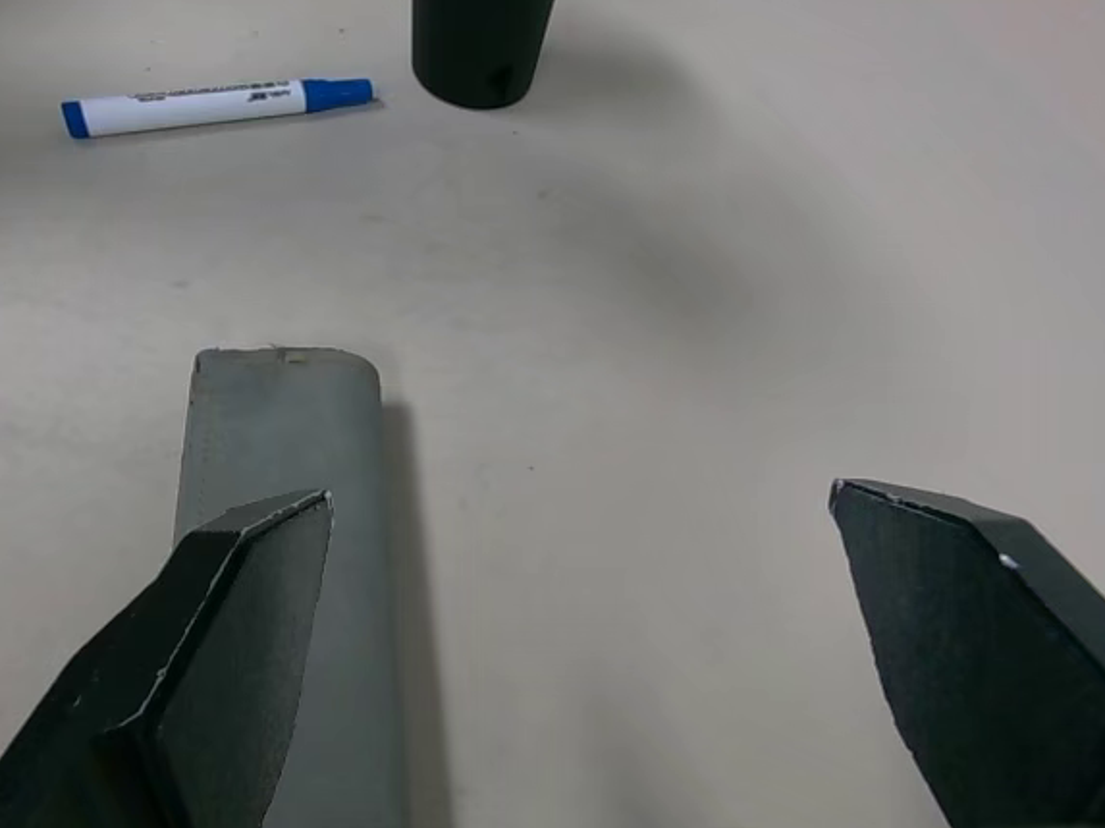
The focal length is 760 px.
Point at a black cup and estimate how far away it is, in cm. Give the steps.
Position in the image: (477, 18)
Edges: (413, 39), (542, 39)
Size in pixels = 542 - 413 = 129 px
Real size ~ 5.5 cm
Depth = focal length * real size / size in pixels = 760 * 5.5 / 129 = 32.4 cm
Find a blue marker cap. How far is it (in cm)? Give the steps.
Position in the image: (323, 93)
Edges: (305, 96), (373, 96)
Size in pixels = 373 - 305 = 68 px
Real size ~ 2.8 cm
Depth = focal length * real size / size in pixels = 760 * 2.8 / 68 = 31.3 cm
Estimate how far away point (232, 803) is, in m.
0.071
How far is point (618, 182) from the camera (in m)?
0.327
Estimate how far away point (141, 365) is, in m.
0.235
